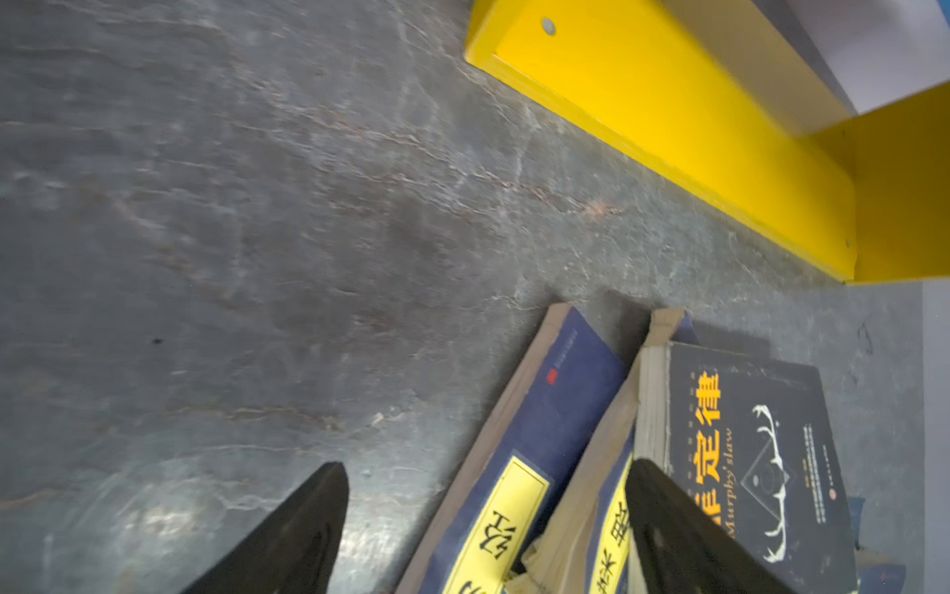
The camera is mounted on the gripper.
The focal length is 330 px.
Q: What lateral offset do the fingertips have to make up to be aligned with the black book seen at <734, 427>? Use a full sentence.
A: The TCP must translate sideways to align with the black book seen at <734, 427>, by 159 millimeters right.
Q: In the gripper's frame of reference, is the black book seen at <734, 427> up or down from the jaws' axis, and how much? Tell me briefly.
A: Move 76 millimeters down.
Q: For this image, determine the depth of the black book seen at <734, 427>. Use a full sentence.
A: In camera coordinates, the black book seen at <734, 427> has a depth of 207 millimeters.
